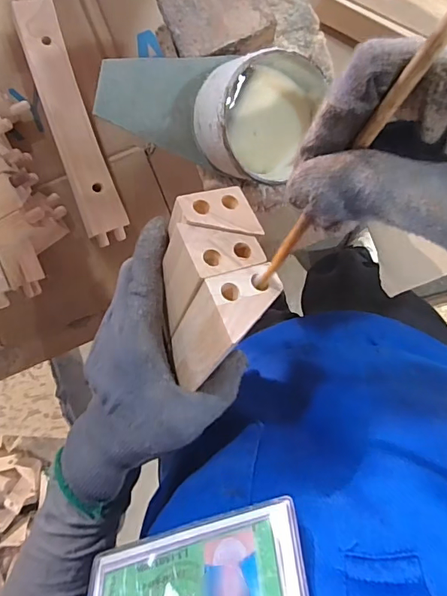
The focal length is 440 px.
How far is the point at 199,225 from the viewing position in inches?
9.18

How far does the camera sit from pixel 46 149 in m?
0.459

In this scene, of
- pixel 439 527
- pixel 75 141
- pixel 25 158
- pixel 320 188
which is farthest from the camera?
pixel 75 141

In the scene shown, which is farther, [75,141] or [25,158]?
[75,141]

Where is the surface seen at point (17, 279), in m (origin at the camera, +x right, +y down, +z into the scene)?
(-0.188, -0.021, 0.410)

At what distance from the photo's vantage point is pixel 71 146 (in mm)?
433

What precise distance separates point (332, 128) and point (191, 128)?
0.166 metres

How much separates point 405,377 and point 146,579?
17.8 cm

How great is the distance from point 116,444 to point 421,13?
45.3 cm

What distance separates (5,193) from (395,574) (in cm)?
35.7

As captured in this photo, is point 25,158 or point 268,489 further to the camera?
point 25,158

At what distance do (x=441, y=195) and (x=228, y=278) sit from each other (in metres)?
0.118

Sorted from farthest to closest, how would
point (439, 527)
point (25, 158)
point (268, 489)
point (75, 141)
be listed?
1. point (75, 141)
2. point (25, 158)
3. point (268, 489)
4. point (439, 527)

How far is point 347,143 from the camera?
0.465 ft

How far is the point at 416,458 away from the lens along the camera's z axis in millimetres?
225

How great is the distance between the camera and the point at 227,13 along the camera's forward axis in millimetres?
263

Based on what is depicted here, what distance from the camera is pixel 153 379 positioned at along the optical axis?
273mm

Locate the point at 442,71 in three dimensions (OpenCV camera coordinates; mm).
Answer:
(60, -63, 112)

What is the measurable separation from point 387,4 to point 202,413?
1.319ft

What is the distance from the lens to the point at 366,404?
26.7cm

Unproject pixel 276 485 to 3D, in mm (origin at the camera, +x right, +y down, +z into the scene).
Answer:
(25, 85, 236)

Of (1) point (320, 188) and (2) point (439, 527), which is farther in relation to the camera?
(2) point (439, 527)

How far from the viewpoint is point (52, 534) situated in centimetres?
30.3
